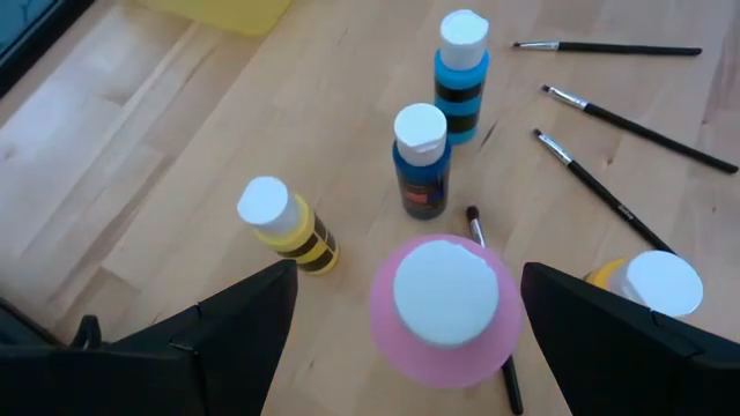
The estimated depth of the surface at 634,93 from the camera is 29.0 centimeters.
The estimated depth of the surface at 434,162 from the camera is 20.6 centimeters.
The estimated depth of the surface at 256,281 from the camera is 8.8 centimeters.
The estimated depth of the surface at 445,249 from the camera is 10.1 centimeters.
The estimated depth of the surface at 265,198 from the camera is 18.9 centimeters.
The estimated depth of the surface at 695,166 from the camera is 26.2 centimeters.
